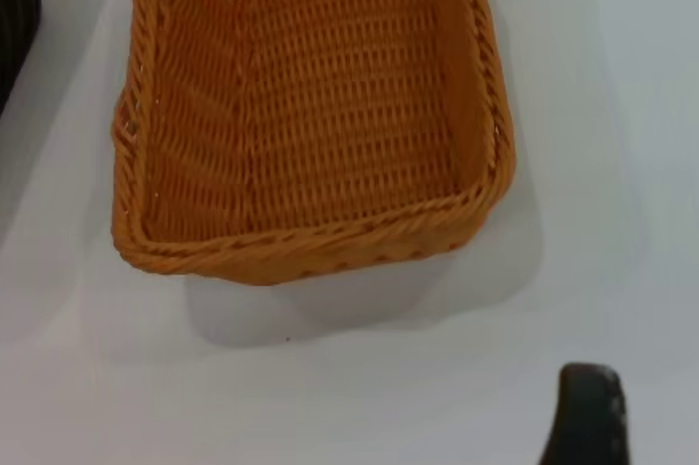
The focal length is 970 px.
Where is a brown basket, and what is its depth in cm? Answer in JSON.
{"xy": [307, 80], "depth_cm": 60.0}
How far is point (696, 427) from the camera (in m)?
0.467
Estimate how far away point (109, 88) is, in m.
0.615
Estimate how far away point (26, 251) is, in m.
0.555
